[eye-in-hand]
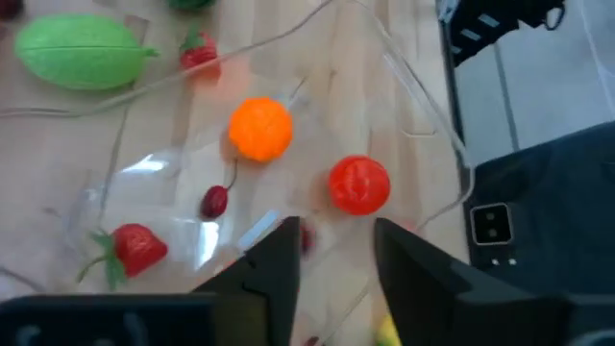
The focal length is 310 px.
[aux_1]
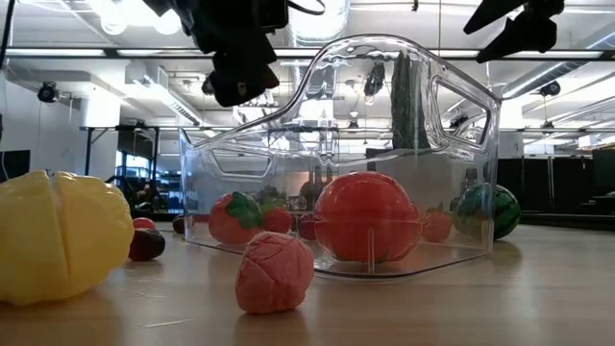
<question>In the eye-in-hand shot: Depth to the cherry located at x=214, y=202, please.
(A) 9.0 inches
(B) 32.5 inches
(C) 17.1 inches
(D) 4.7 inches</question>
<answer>A</answer>
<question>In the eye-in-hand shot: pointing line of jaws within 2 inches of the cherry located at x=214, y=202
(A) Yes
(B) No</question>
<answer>B</answer>
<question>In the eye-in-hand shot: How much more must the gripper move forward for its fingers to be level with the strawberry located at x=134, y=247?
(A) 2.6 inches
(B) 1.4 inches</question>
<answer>A</answer>
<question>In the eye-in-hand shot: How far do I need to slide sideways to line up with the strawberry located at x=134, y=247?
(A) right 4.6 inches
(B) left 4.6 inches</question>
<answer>B</answer>
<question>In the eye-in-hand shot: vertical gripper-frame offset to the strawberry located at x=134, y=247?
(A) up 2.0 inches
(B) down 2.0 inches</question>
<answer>B</answer>
